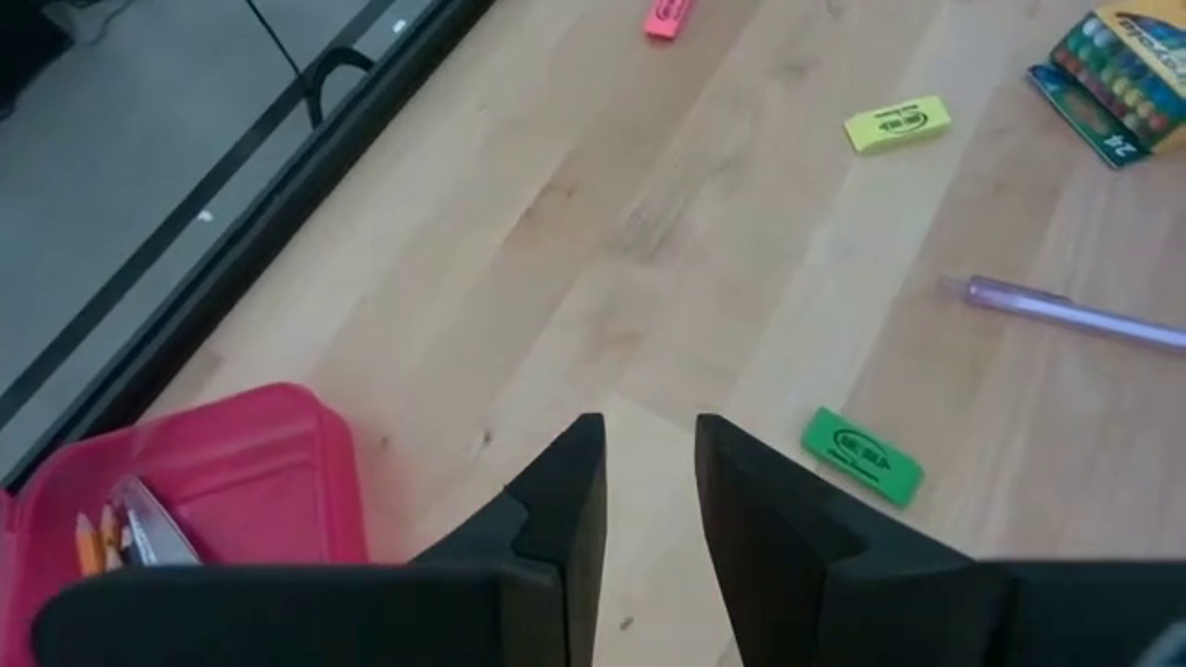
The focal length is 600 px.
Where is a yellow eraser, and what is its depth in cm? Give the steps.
Location: (899, 123)
Edges: (846, 139), (947, 111)
Span in pixels = √((947 − 846)² + (139 − 111)²) = 105 px
True span ≈ 5.2 cm
Depth = focal length × true span ÷ span in pixels = 600 × 5.2 ÷ 105 = 29.7 cm
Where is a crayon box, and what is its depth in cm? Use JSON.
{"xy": [1122, 76], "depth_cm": 28.7}
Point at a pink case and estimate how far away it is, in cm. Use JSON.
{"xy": [206, 484], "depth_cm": 28.7}
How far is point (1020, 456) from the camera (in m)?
0.248
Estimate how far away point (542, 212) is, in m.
0.324
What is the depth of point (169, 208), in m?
1.496
